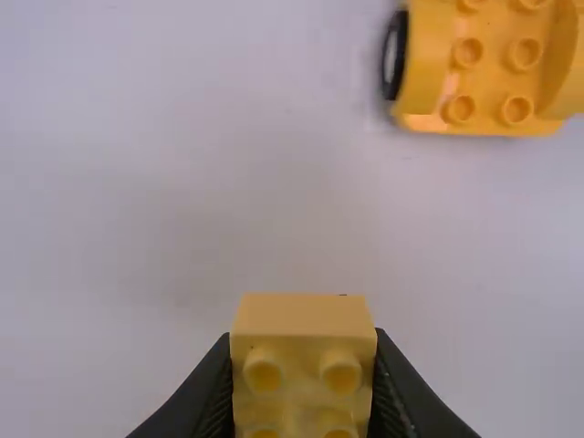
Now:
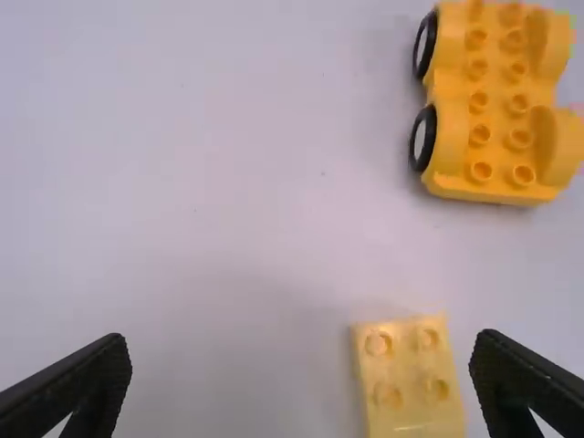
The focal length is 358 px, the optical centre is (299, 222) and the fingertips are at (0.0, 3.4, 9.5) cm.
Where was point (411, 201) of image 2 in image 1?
[380, 135]
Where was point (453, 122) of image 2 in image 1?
[426, 45]
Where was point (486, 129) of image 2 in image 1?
[478, 43]
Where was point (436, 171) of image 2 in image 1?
[405, 111]
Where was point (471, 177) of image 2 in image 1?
[448, 117]
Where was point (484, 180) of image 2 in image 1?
[464, 121]
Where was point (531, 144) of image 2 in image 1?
[538, 62]
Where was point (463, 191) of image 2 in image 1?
[437, 132]
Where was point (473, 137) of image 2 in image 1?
[458, 57]
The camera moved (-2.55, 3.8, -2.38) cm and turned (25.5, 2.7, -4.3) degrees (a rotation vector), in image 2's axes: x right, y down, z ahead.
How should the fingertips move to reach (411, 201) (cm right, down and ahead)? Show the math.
Same point in image 1: (380, 135)
Lens distortion: small
Without the rotation = (380, 135) rotated by (-25.5, -2.7, 4.3) degrees = (362, 303)
Parallax in y = 303 - 201 = 102 px
Pixels from centre = 303 - 222 = 81 px
Depth = (focal length × move down - pixels from centre × move ahead) / parallax = (358 × 3.8 - 81 × (-2.38)) / 102 = (1360.4 - (-192.78)) / 102 = 1553.18 / 102 = 15.2 cm
Right of the camera = (x - centre x) × depth / focal length = (411 - 299) × 15.2 / 358 = 4.8 cm
Down from the camera = (y - centre y) × depth / focal length = (201 - 222) × 15.2 / 358 = -0.9 cm
Offset = (right, down, depth) - fingertips = (4.8, -0.9, 15.2) - (0.0, 3.4, 9.5) = (4.8, -4.3, 5.7) cm
Between the fingers? no
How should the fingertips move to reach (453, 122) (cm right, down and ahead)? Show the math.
Same point in image 1: (426, 45)
Lens distortion: small
Without the rotation = (426, 45) rotated by (-25.5, -2.7, 4.3) degrees = (401, 226)
Parallax in y = 226 - 122 = 104 px
Pixels from centre = 226 - 222 = 4 px
Depth = (focal length × move down - pixels from centre × move ahead) / parallax = (358 × 3.8 - 4 × (-2.38)) / 104 = (1360.4 - (-9.52)) / 104 = 1369.92 / 104 = 13.2 cm
Right of the camera = (x - centre x) × depth / focal length = (453 - 299) × 13.2 / 358 = 5.7 cm
Down from the camera = (y - centre y) × depth / focal length = (122 - 222) × 13.2 / 358 = -3.7 cm
Offset = (right, down, depth) - fingertips = (5.7, -3.7, 13.2) - (0.0, 3.4, 9.5) = (5.7, -7.1, 3.7) cm
Between the fingers? no
